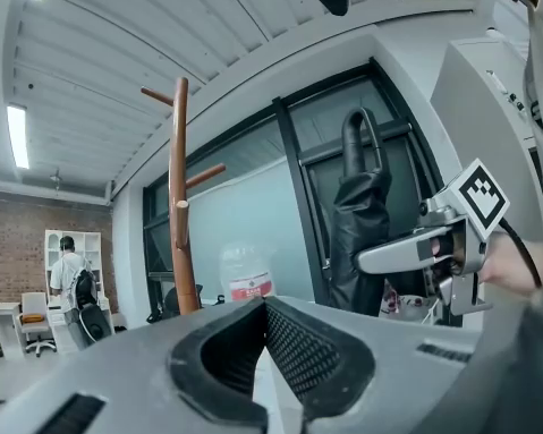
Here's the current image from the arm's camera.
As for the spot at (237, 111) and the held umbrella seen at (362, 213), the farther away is the spot at (237, 111).
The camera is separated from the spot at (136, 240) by 2.31 m.
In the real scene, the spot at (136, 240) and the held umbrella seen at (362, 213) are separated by 3.15 m, point to point.
